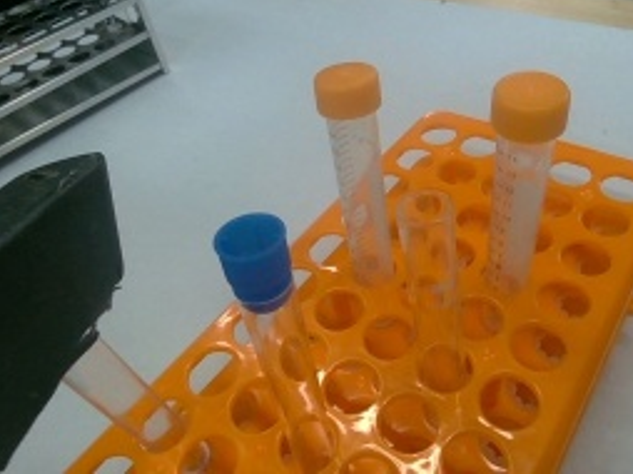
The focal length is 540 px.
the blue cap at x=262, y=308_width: 1.5 cm.
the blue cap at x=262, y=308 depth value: 12.5 cm.
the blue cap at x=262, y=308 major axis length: 2.3 cm.
